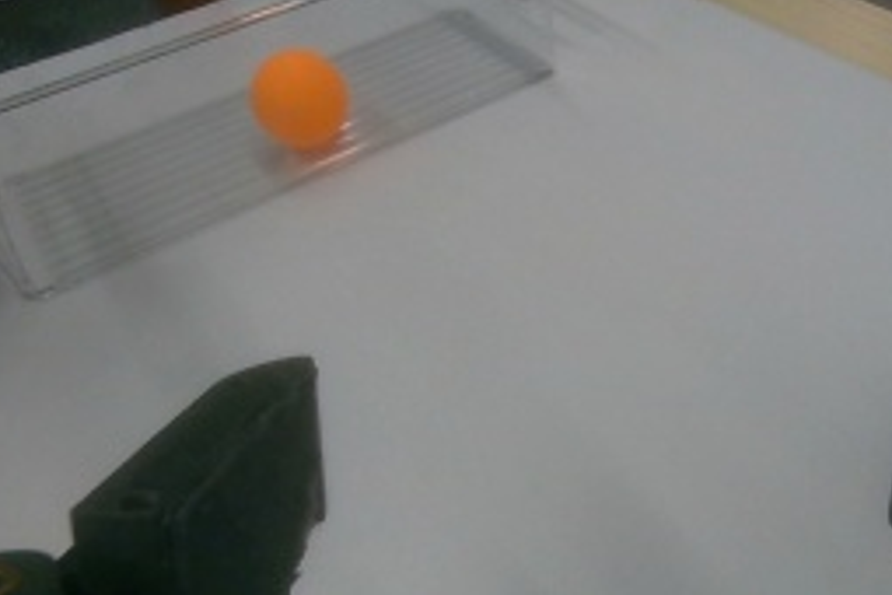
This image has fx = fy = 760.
### Width across the orange ball at 299,89, please. (Unit: centimeters)
3.9

### I want to know how far the orange ball at 299,89 is from the camera. (Unit: centimeters)
30.1

